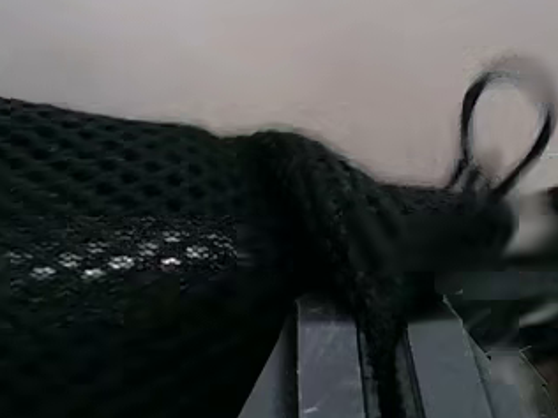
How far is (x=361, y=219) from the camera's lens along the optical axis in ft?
0.277

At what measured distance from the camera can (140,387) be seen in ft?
0.286

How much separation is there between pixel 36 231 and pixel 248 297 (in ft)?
0.099

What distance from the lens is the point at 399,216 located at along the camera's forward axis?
86mm

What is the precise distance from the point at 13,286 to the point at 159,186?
0.024 m

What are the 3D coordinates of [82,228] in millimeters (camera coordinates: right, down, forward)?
(-27, 3, 96)

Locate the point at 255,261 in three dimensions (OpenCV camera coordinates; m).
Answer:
(-0.003, 0.007, 0.093)

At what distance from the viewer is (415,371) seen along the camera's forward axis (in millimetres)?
67

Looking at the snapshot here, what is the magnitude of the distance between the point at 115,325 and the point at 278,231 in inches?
0.98

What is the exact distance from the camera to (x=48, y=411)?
85mm

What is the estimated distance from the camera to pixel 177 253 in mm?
94

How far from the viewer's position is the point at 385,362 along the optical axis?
0.071m

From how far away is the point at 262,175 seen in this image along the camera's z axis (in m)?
0.104

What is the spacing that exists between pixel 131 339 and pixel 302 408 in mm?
33

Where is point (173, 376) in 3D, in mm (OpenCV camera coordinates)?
(-13, 21, 88)

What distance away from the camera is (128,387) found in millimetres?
87
